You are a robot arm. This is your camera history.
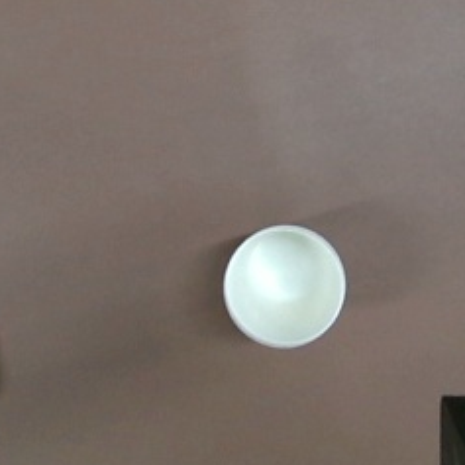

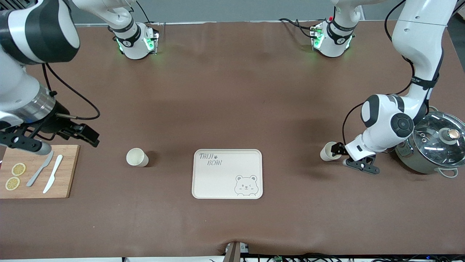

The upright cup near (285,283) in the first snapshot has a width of 7.9 cm.
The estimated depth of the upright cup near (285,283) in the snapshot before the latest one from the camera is 49.8 cm.
